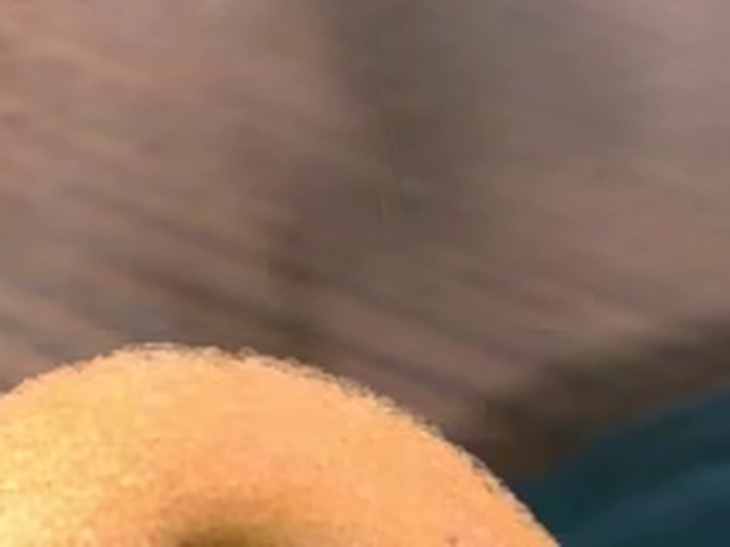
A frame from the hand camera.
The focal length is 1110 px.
Operator: What is the depth value of the spot at [650, 202] in mm?
Robot: The spot at [650, 202] lies at roughly 271 mm from the camera.
Operator: How far is it from the spot at [650, 202] over to the spot at [616, 283] in mm?
Robot: Straight-line distance, the spot at [650, 202] to the spot at [616, 283]: 22 mm.
Operator: The spot at [202, 100] — depth in mm?
Robot: The range from the camera to the spot at [202, 100] is 246 mm.
Operator: I need to know: is the spot at [616, 283] over 600 mm from the camera?
Robot: No
Operator: If I'm looking through this camera, how far away is the spot at [225, 205] in mm?
Robot: The spot at [225, 205] has a depth from the camera of 241 mm.
